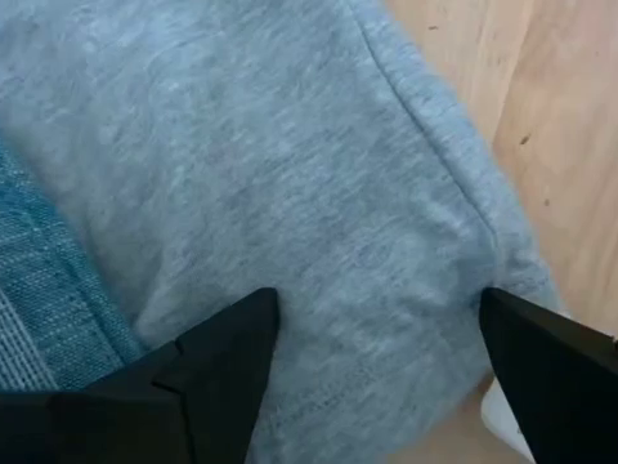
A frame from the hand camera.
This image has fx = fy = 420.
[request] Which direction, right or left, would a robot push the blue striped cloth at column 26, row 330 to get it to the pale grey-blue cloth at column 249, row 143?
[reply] right
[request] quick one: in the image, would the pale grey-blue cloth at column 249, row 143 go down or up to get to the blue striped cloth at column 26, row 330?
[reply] down
